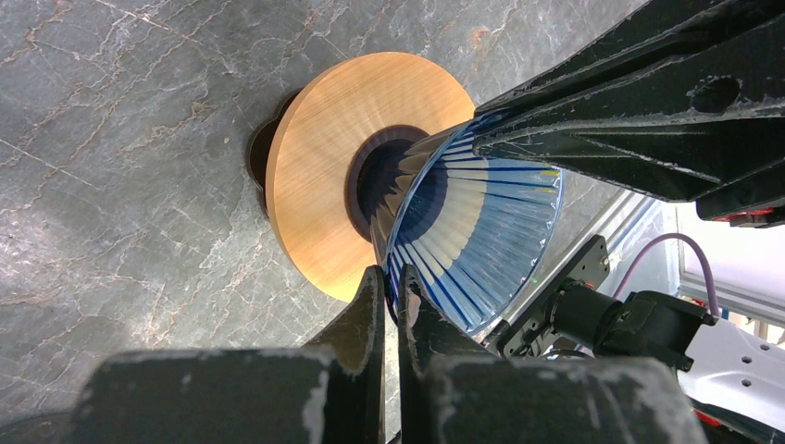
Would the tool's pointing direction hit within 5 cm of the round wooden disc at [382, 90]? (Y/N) Y.
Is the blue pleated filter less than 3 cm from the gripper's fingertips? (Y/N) N.
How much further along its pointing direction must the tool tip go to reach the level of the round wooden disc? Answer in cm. Approximately 7 cm.
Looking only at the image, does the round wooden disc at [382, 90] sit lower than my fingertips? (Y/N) N.
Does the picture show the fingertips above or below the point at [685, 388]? Above.
